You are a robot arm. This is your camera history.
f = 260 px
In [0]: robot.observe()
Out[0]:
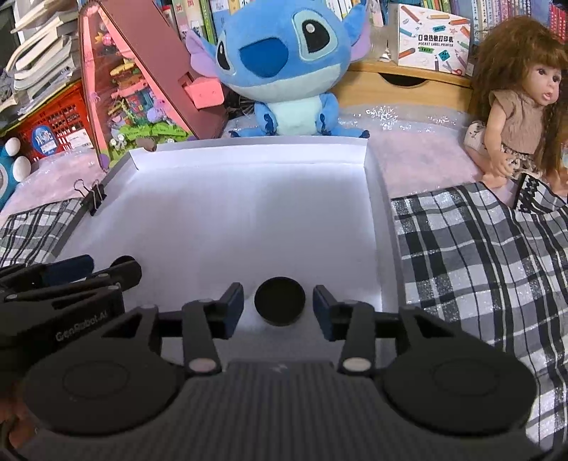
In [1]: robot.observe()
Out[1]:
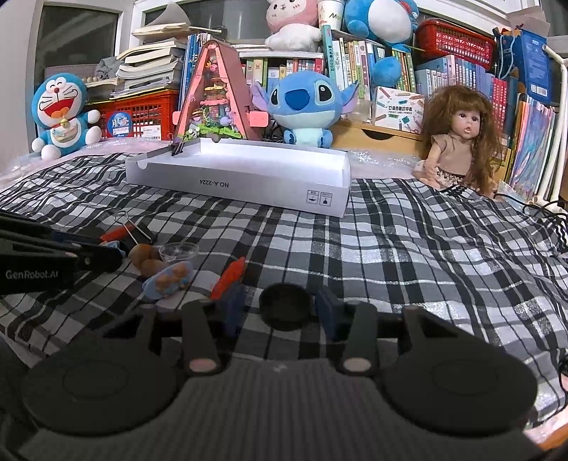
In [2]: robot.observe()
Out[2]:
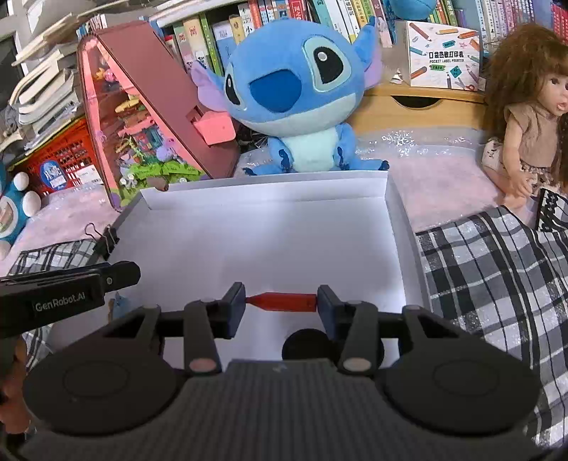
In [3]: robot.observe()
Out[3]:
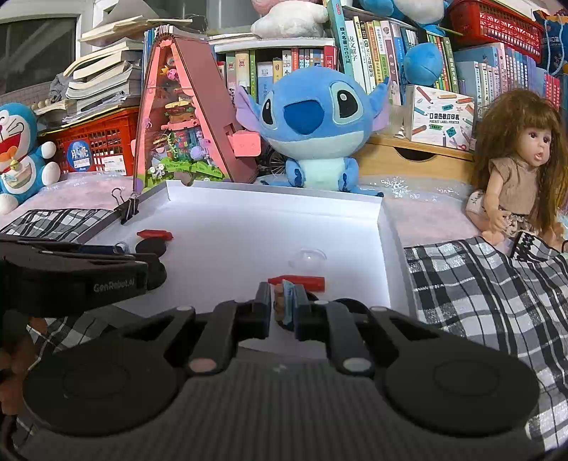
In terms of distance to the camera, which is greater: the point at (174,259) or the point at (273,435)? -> point at (174,259)
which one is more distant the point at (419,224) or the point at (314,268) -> point at (419,224)
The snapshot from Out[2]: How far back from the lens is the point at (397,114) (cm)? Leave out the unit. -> 31.1
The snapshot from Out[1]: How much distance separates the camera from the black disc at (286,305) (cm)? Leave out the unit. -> 14.7
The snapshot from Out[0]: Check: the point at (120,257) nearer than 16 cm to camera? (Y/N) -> N
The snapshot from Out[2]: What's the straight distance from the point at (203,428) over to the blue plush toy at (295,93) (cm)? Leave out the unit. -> 22.7
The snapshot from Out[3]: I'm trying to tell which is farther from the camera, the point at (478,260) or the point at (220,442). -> point at (478,260)
